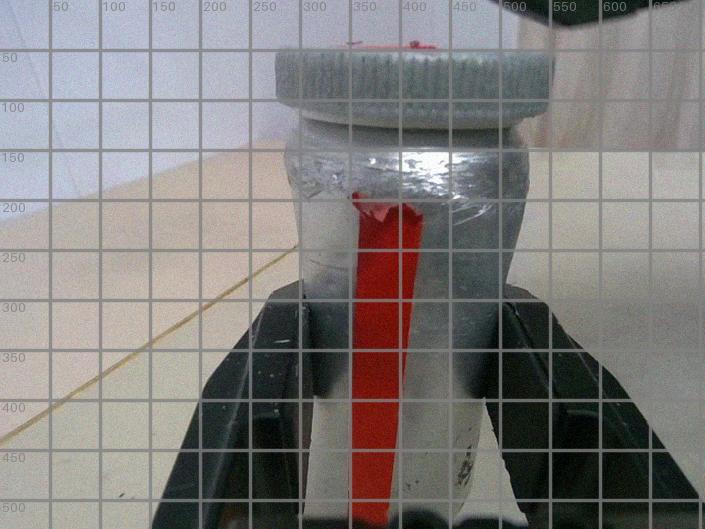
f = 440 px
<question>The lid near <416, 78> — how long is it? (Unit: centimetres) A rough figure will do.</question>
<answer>4</answer>
